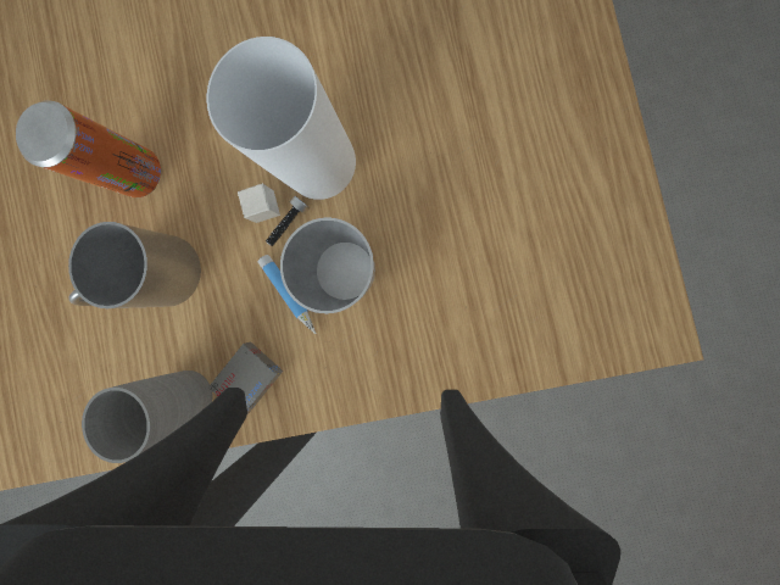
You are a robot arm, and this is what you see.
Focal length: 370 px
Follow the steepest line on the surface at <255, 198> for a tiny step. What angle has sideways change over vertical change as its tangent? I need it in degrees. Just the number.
90
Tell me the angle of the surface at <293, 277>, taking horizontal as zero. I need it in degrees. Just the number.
82
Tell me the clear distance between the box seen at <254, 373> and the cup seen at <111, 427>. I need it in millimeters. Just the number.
9
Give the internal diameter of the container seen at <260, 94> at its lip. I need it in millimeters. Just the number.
91
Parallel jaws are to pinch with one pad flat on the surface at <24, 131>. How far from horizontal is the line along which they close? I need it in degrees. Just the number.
90
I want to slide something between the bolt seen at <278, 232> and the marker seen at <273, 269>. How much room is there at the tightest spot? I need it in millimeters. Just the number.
12
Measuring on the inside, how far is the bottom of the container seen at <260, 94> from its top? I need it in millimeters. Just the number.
152
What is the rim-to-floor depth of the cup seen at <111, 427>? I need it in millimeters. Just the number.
106
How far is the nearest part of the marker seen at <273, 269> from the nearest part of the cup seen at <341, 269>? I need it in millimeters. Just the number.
25
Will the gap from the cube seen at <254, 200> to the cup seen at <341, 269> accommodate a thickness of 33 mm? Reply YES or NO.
YES
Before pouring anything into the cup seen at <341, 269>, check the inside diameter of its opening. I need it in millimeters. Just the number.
91
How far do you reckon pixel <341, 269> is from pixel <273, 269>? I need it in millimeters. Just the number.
81
